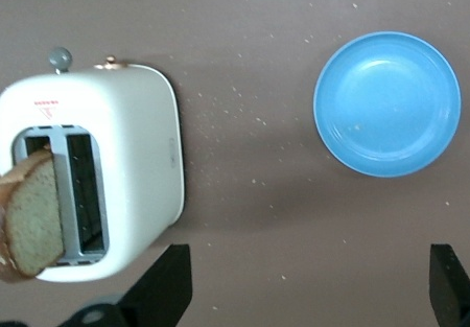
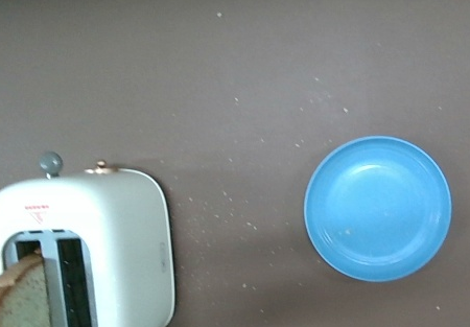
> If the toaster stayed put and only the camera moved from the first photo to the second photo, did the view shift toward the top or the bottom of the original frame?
the top
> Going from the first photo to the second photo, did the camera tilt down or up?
up
